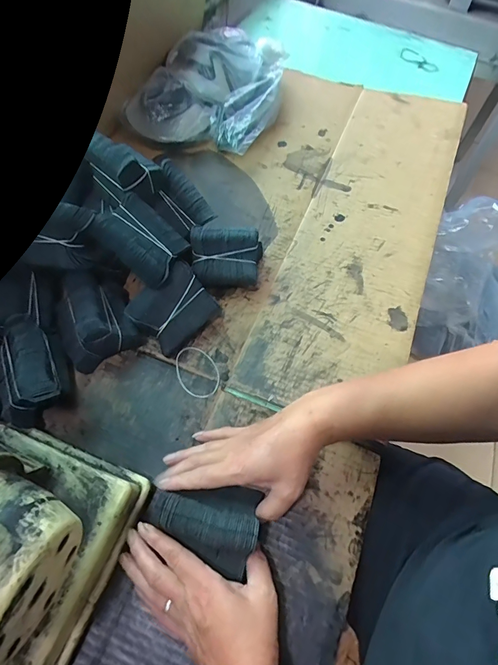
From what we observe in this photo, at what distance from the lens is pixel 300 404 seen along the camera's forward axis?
0.37 meters

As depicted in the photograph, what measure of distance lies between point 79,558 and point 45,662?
0.07 metres

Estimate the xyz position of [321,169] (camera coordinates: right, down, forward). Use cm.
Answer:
(12.4, -28.1, 66.0)

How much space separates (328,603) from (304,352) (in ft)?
0.86

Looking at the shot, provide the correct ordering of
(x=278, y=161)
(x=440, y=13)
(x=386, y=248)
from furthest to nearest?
(x=440, y=13), (x=278, y=161), (x=386, y=248)

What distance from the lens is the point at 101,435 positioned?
0.43m

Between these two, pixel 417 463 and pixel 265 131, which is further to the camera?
pixel 265 131

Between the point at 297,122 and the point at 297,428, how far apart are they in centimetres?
59.8

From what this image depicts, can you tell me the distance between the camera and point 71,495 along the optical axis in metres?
0.35

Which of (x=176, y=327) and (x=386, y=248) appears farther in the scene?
(x=386, y=248)

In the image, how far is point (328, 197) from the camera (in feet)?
2.04

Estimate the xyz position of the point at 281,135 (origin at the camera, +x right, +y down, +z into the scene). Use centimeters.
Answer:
(5.9, -35.9, 69.9)

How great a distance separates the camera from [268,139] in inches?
27.45

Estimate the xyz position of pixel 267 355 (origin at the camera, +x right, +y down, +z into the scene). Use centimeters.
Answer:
(2.3, 2.9, 48.2)

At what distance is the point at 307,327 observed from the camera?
0.50 m

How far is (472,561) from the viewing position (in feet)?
0.93

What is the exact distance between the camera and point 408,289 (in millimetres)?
522

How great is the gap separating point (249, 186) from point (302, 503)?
1.584 ft

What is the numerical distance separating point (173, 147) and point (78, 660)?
68.1 centimetres

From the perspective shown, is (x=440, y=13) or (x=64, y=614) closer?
(x=64, y=614)

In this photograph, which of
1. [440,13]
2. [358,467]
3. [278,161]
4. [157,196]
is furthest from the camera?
[440,13]

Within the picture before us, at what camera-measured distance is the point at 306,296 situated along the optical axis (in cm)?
52.5

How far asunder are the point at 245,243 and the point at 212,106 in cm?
33.8
